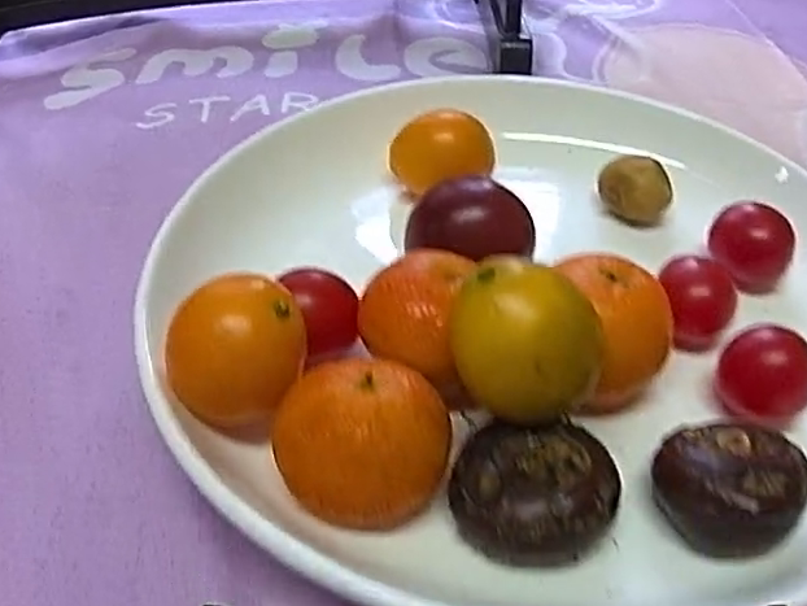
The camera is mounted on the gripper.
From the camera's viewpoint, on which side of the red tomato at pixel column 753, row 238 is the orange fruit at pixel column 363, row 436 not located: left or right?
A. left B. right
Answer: B.
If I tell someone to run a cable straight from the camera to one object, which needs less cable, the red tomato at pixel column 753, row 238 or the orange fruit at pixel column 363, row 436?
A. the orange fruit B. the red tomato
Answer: A.
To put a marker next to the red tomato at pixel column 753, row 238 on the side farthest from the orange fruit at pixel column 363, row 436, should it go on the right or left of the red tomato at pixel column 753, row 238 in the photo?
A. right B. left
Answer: A.
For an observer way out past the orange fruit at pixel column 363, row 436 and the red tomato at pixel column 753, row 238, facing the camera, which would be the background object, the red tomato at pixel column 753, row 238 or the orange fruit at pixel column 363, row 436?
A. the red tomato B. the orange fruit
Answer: B.
